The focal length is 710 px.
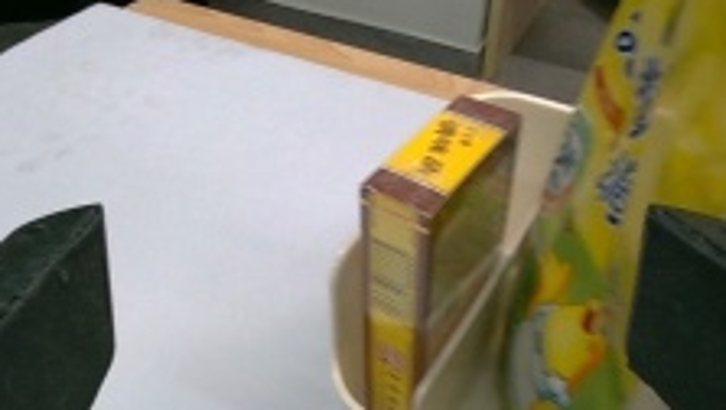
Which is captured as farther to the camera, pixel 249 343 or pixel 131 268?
pixel 131 268

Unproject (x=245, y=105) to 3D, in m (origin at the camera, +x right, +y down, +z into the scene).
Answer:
(-0.076, -0.064, 0.452)

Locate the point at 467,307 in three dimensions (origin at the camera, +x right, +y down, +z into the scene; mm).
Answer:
(35, 35, 248)

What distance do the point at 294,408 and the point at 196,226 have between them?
123mm

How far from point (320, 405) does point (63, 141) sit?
0.800 feet

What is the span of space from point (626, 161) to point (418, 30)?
4.708 ft

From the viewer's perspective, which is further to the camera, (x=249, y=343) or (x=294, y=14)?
(x=294, y=14)

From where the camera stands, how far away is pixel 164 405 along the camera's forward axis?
28.9cm

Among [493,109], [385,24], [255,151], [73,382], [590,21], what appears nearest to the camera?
[73,382]

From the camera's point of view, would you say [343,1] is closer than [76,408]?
No

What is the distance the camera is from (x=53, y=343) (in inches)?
3.02

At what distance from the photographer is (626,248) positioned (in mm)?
189

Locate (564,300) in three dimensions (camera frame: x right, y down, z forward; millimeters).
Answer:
(61, 29, 220)

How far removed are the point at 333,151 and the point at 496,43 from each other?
119.7 centimetres

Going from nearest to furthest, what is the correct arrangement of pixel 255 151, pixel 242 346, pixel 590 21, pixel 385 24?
pixel 242 346 → pixel 255 151 → pixel 385 24 → pixel 590 21

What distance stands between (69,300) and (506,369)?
0.22 meters

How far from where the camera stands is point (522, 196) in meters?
0.31

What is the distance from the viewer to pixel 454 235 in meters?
0.21

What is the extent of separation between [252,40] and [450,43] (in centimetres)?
107.9

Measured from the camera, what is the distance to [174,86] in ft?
1.54

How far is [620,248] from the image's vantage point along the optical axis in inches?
7.59

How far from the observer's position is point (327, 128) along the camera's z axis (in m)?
0.43

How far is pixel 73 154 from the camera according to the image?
0.41 metres
